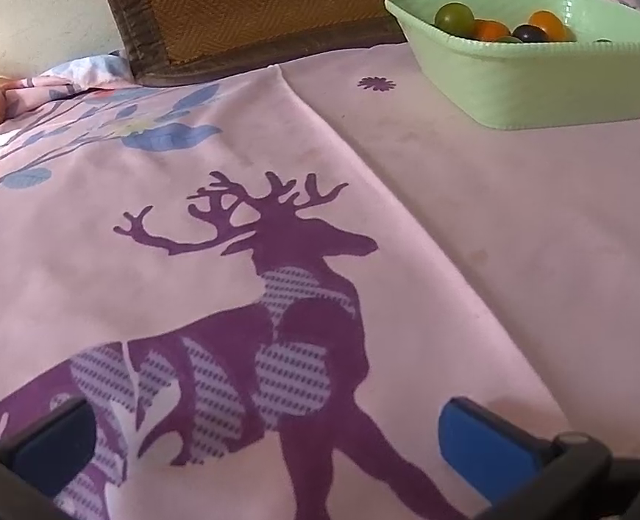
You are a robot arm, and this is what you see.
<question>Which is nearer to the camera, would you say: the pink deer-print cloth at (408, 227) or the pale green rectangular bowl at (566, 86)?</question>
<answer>pink deer-print cloth</answer>
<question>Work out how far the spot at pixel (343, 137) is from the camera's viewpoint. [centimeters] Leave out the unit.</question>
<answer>29.0</answer>
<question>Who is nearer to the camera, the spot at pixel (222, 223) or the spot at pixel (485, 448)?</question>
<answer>spot at pixel (485, 448)</answer>
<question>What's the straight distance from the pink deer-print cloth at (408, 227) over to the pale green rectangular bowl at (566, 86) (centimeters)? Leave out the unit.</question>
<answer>13.1</answer>
